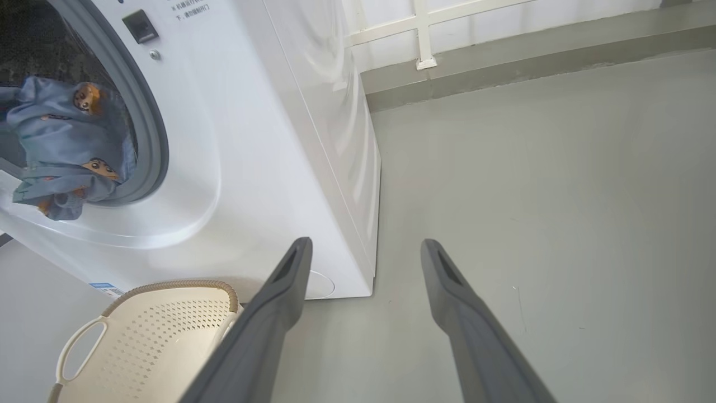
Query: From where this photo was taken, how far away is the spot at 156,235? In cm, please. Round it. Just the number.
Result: 41
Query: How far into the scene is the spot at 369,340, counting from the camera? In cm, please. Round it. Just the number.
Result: 42
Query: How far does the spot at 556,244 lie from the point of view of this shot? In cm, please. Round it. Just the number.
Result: 44
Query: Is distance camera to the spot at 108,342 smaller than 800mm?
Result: yes
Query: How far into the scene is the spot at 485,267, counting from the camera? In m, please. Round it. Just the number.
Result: 0.45
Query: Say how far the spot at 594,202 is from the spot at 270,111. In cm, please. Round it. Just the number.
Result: 55
